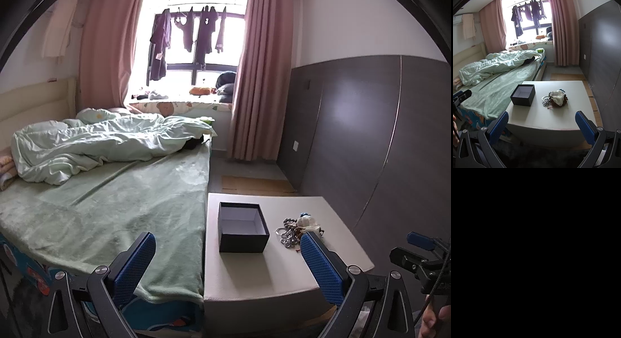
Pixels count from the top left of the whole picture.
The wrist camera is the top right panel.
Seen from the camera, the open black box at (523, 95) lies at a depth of 19 in.
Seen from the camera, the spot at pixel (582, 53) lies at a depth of 55 in.
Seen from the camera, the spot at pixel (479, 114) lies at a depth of 15 in.
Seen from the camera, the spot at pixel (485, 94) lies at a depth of 22 in.
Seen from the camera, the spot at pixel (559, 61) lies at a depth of 69 in.
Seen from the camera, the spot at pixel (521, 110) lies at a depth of 15 in.
